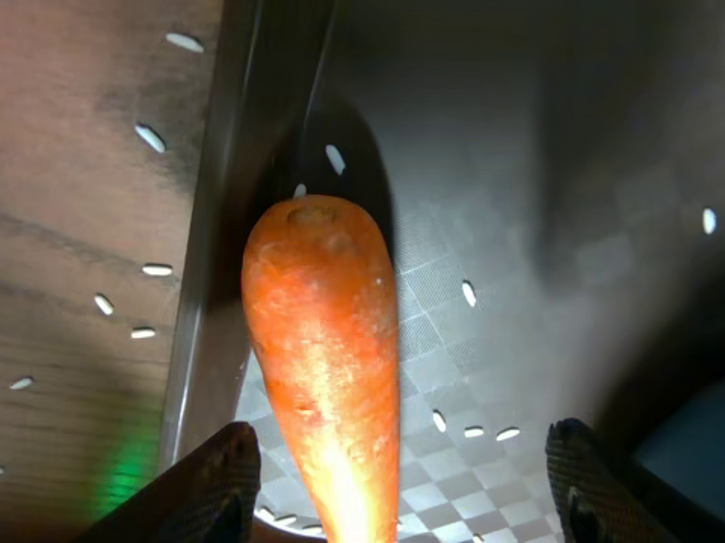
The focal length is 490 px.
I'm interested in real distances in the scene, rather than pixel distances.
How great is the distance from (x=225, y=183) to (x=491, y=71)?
56 millimetres

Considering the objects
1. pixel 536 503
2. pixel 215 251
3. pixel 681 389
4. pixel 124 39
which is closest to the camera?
pixel 124 39

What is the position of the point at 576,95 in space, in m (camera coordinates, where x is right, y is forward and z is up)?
(0.041, 0.090, 0.034)

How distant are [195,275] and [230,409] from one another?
0.04 metres

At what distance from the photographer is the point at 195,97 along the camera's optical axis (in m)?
0.09

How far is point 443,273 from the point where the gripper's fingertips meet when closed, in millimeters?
39

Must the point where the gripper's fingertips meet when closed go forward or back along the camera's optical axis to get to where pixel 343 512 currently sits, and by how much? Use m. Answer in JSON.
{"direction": "forward", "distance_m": 0.028}

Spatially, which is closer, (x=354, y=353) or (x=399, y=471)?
(x=354, y=353)

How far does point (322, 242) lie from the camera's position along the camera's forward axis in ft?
0.28

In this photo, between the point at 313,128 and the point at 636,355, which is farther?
the point at 636,355

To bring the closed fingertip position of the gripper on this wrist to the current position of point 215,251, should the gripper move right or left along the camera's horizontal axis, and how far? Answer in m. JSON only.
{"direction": "left", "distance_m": 0.039}

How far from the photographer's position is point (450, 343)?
123 mm

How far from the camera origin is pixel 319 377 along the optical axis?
3.76 inches

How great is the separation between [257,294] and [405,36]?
5.3cm

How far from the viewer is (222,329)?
0.12 m

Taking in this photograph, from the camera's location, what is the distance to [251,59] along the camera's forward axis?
8.9 cm

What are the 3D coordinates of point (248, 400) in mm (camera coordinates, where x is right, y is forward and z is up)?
(-30, 133, -34)

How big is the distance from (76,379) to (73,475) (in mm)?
41

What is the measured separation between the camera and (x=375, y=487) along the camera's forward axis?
0.12 metres

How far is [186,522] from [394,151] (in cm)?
7.1

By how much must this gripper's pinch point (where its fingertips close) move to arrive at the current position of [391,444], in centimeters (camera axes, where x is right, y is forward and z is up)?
(0.0, 2.6, -0.9)

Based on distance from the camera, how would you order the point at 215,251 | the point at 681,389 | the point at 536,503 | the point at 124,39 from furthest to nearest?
the point at 536,503
the point at 681,389
the point at 215,251
the point at 124,39

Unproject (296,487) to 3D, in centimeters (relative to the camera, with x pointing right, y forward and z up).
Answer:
(-2.0, 15.2, -6.7)

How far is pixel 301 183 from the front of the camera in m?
0.10

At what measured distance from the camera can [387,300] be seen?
0.10 meters

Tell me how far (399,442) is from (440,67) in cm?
9.2

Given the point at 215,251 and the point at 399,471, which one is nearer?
the point at 215,251
